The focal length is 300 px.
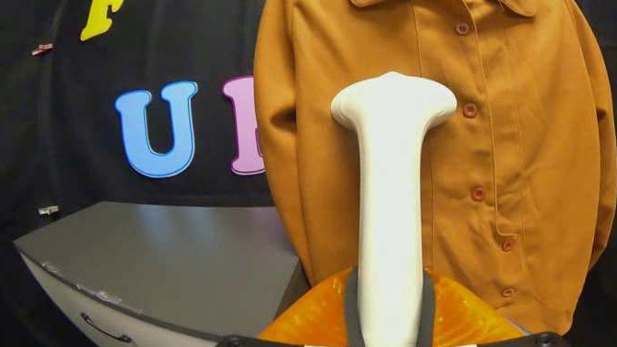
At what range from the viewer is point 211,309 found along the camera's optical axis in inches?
8.84

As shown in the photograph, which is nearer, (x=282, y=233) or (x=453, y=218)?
(x=453, y=218)

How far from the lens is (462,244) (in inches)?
11.32

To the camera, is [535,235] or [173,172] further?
[173,172]

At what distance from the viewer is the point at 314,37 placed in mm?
293

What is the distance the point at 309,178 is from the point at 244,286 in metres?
0.14

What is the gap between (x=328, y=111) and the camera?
0.30 m

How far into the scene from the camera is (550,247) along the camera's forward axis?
0.27 m

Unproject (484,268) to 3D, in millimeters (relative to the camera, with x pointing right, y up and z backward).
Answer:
(188, -131, -281)

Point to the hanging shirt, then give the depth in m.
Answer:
(523, 104), 0.265 m

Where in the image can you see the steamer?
(391,205)

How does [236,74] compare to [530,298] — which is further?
[236,74]

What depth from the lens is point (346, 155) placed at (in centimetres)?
29.6

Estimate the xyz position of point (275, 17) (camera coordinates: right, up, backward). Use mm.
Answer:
(-51, 204, -309)

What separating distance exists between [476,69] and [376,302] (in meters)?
0.29

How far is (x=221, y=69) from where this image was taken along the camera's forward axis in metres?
0.84

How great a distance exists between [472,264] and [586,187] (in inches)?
7.59

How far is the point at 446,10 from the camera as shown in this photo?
253 millimetres

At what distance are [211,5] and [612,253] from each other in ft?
4.73
